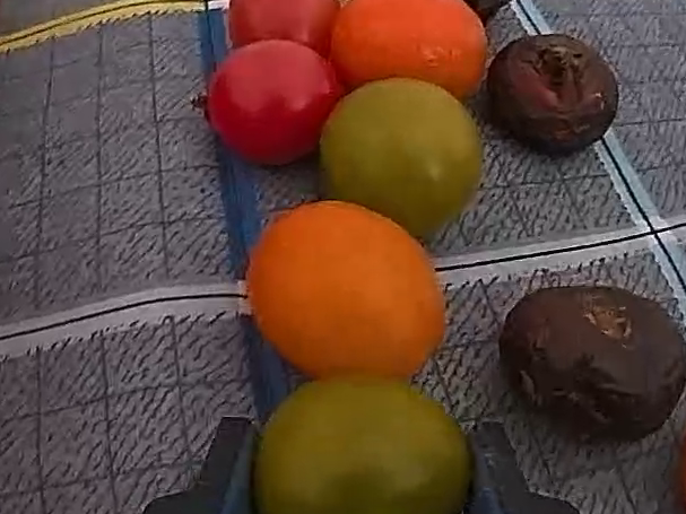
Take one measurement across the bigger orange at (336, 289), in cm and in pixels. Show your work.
Actual span ~ 3.7 cm
Endpoints: (246, 289), (441, 289)
Span in the image = 441 - 246 = 195 px
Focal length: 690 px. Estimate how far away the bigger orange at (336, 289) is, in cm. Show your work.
Depth = focal length * actual span / span in the image = 690 * 3.7 / 195 = 13.1 cm
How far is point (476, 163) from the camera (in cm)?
14.9
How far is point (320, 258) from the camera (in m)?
0.125
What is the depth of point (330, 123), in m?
0.148
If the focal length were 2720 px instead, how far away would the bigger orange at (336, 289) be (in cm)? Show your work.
Depth = focal length * actual span / span in the image = 2720 * 3.7 / 195 = 51.6 cm
